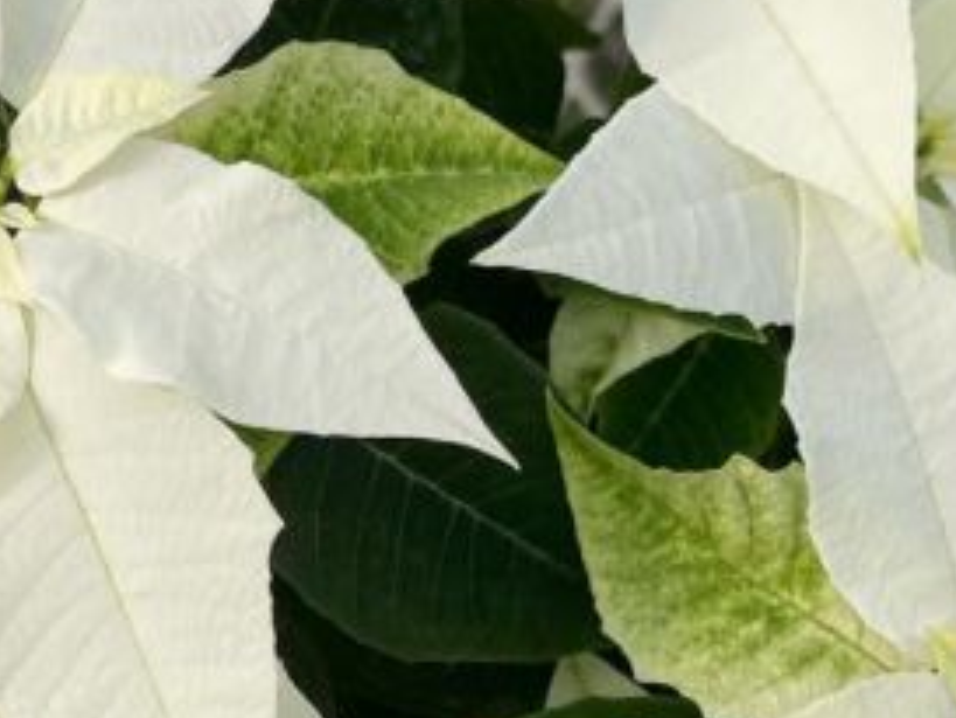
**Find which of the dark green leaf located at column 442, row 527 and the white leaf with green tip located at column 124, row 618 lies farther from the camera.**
the dark green leaf

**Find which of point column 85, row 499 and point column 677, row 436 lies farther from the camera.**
point column 677, row 436

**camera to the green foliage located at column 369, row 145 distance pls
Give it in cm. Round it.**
64 cm

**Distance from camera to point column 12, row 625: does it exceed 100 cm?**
no

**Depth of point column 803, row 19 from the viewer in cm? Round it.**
65 cm

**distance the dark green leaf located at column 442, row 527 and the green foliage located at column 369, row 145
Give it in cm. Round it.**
9 cm

